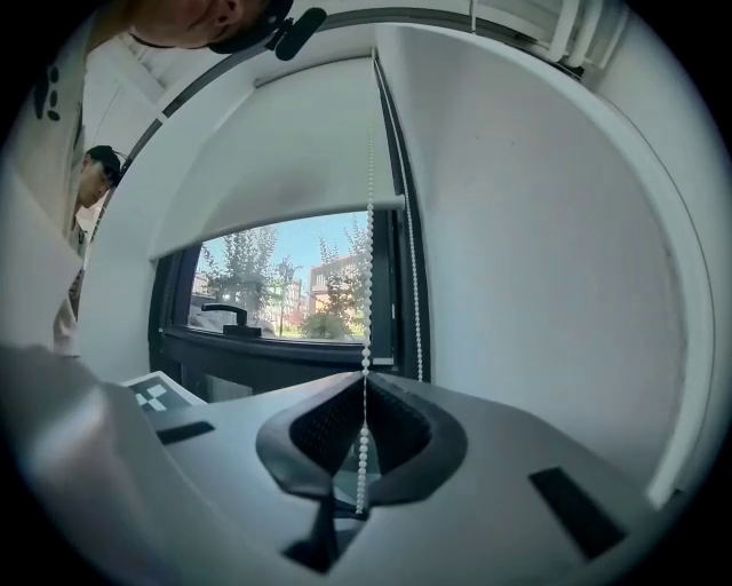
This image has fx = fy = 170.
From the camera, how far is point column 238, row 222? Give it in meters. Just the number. 0.273
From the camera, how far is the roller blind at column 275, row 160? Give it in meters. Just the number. 0.299
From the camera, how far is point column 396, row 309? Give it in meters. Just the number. 0.273
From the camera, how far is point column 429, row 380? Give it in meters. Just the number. 0.205
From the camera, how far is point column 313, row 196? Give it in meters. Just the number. 0.266
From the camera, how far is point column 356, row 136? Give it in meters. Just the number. 0.292
